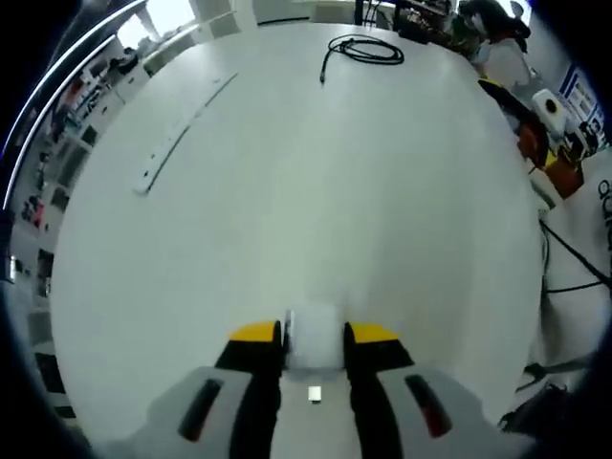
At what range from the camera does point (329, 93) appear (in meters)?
0.245

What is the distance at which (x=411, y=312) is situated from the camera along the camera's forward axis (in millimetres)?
148

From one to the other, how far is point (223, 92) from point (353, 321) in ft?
1.316

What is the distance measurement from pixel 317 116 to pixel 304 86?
0.275ft

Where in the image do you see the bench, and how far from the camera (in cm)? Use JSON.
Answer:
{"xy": [316, 191], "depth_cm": 19.2}

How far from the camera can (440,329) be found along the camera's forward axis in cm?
13.8

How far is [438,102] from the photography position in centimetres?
22.9

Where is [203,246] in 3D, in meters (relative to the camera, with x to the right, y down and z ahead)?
(-0.109, 0.018, 0.186)

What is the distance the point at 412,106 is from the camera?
0.742 ft

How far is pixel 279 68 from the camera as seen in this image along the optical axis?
0.950 ft

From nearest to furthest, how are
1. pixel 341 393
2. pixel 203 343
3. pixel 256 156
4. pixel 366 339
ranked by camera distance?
pixel 366 339
pixel 341 393
pixel 203 343
pixel 256 156

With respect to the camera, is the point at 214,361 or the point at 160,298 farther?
the point at 160,298

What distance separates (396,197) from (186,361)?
10.82 inches

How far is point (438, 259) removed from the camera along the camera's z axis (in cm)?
15.9

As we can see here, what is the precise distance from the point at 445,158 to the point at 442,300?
0.538 feet

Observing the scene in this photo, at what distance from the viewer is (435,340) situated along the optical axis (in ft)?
0.443

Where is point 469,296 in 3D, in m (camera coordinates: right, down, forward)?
(0.157, 0.067, 0.142)

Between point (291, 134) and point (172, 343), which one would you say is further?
point (291, 134)
